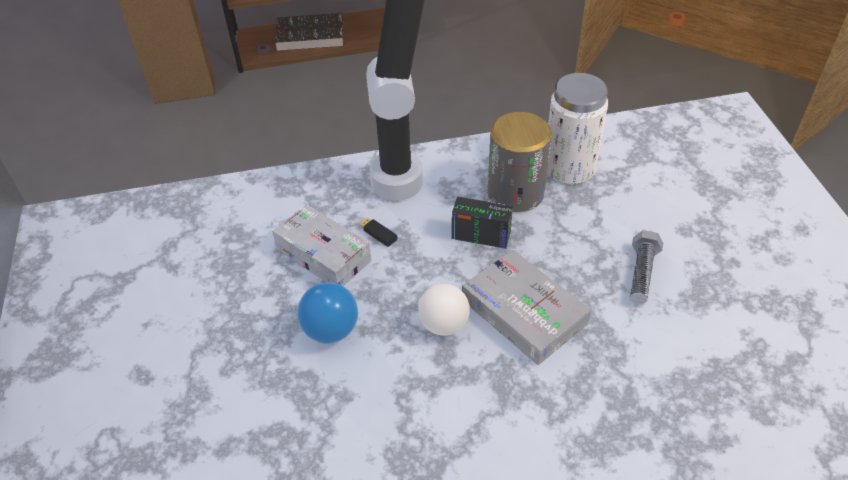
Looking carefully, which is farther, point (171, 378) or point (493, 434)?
point (171, 378)

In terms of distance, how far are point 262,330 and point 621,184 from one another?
1.634ft

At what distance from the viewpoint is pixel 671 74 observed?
2.564 m

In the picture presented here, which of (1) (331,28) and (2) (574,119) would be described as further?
(1) (331,28)

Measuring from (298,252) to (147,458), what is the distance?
28.2cm

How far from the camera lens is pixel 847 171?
223.5cm

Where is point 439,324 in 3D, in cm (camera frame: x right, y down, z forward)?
(1.7, 9.1, 83.2)

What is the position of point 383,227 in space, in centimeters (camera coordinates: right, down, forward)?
(-5.1, -1.6, 96.7)

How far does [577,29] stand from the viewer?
9.035 feet

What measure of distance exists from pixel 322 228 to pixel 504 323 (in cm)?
25.1

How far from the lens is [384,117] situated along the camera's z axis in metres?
0.911

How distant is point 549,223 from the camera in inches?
38.51

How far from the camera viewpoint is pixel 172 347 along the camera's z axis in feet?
2.843

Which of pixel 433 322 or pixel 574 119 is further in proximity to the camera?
pixel 574 119

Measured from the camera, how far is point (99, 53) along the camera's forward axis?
2.730 m

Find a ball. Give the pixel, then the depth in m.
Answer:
[443, 309], 0.828 m

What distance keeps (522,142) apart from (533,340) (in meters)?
0.240

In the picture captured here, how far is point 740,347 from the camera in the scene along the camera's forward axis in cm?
84.7
